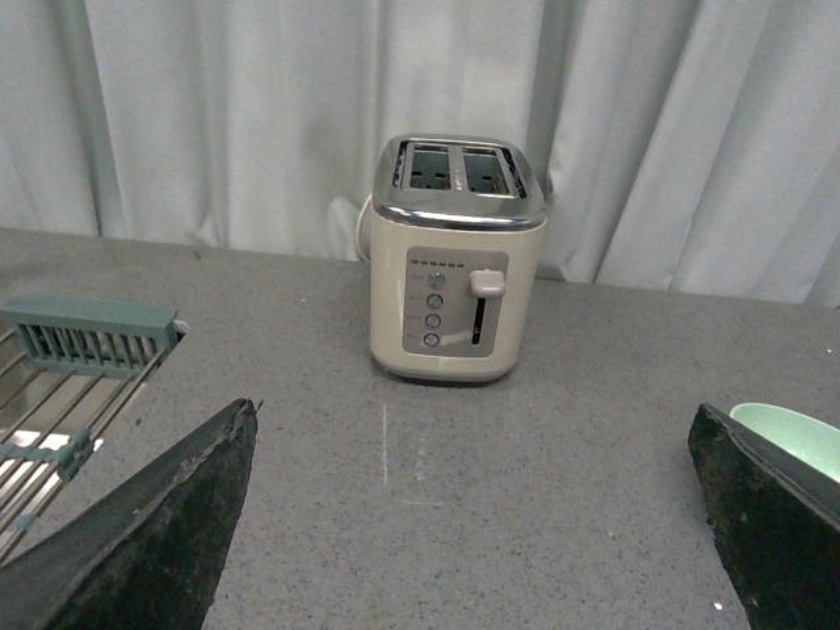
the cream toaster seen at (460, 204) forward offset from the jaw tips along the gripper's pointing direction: 34.7 cm
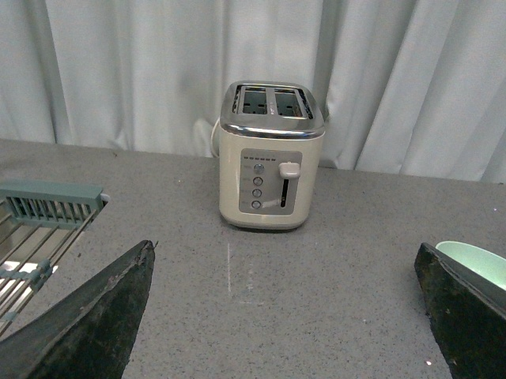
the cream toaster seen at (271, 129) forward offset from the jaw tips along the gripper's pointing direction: 32.8 cm
